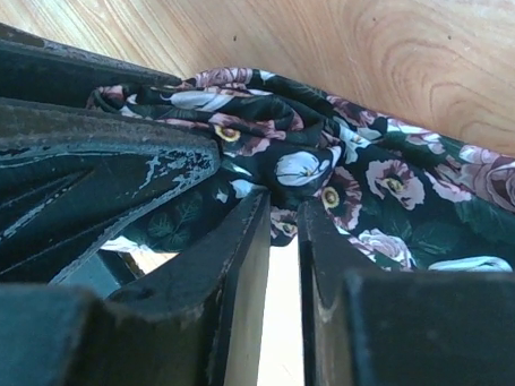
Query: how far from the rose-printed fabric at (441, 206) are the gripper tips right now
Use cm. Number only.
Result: 4.7
